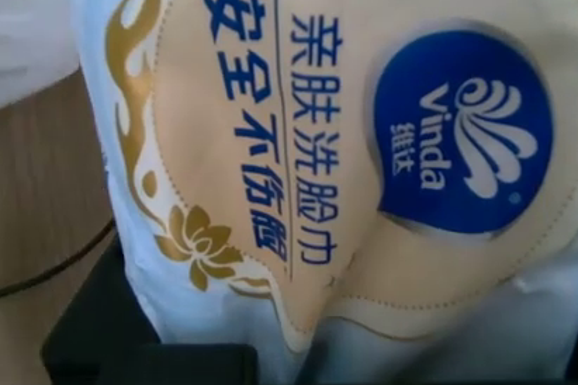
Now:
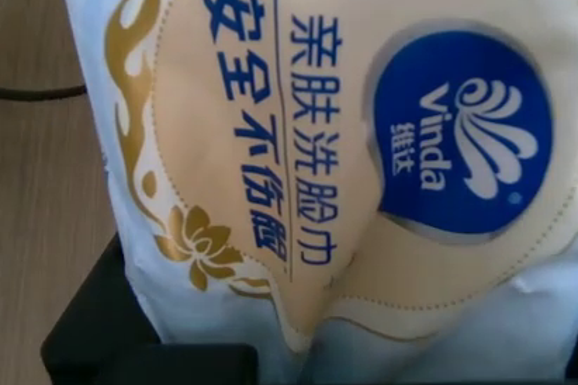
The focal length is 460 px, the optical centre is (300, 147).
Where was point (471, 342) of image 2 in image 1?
moved
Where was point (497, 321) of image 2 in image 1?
moved
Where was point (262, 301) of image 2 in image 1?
moved
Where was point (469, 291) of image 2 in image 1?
moved
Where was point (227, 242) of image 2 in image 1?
moved
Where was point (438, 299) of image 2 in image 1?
moved
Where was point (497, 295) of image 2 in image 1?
moved
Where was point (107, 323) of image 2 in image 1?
on the gripper
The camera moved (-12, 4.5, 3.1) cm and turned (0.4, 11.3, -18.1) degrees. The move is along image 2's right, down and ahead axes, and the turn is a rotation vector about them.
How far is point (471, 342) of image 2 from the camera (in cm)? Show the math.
In image 1: it moved, so can't triangulate
Depth by eye ≈ 7.0 cm
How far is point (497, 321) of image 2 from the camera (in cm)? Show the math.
In image 1: it moved, so can't triangulate
Depth by eye ≈ 6.8 cm
